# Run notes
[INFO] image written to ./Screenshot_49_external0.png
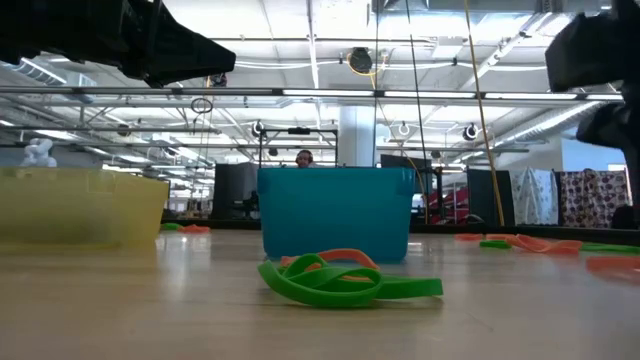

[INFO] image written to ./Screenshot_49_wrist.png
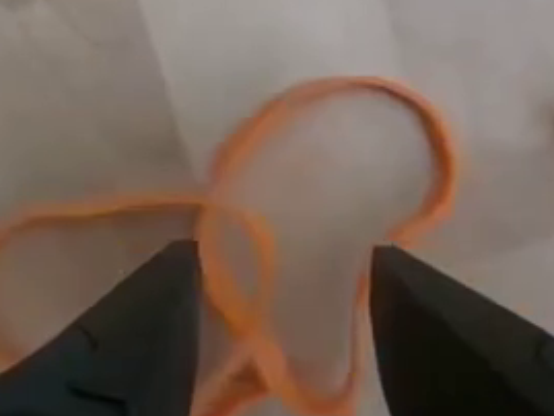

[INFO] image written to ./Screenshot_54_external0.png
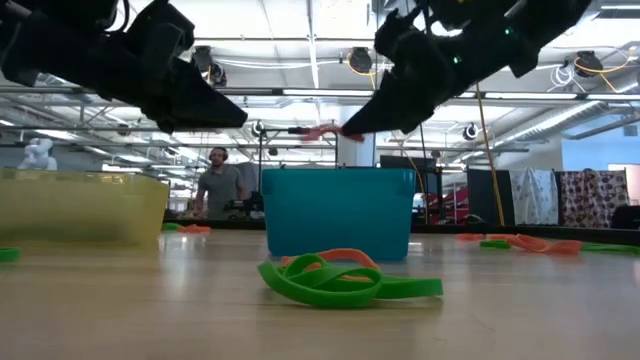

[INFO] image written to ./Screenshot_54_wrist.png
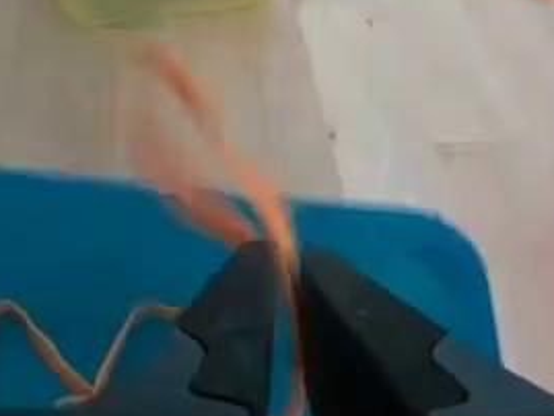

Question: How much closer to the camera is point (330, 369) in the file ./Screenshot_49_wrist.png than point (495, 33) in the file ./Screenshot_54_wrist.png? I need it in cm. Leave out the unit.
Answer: 21.2

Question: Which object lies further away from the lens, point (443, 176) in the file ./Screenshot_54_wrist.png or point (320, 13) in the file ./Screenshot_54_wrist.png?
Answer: point (320, 13) in the file ./Screenshot_54_wrist.png

